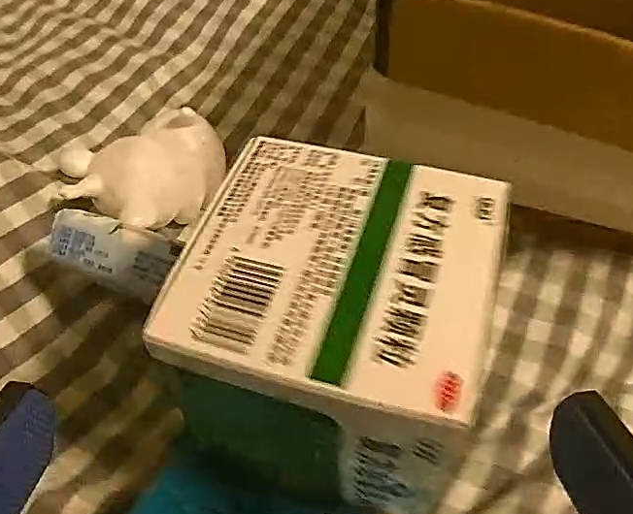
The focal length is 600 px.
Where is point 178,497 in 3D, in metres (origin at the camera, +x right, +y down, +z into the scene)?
(-0.040, 0.071, 0.163)

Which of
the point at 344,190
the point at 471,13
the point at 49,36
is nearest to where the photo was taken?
the point at 344,190

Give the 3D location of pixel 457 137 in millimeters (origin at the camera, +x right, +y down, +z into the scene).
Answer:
(57, -48, 234)

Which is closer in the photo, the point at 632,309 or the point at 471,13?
the point at 471,13

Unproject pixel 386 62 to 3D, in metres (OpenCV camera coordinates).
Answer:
(0.027, -0.074, 0.220)

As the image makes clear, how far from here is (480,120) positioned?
0.22m

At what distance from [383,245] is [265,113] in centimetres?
18.9

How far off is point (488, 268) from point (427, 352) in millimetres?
29

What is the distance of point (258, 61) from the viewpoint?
0.34 metres

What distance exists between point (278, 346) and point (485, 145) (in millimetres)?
143

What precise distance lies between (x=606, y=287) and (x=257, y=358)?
17.8 centimetres

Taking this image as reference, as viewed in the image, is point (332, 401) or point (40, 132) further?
point (40, 132)

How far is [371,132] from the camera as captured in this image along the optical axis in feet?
0.83

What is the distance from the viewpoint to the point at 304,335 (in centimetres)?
13.3

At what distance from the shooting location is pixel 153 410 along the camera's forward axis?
210mm

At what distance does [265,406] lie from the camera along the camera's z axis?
13.8 centimetres

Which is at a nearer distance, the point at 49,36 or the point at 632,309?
the point at 632,309

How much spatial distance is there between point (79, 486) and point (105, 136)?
178mm

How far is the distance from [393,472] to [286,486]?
0.04m

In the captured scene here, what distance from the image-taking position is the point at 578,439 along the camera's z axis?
97mm

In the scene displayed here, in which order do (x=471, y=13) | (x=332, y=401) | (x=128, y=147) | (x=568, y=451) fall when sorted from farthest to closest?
(x=128, y=147)
(x=471, y=13)
(x=332, y=401)
(x=568, y=451)

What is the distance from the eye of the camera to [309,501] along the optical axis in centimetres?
17.3

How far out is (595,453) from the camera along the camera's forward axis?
0.299 feet
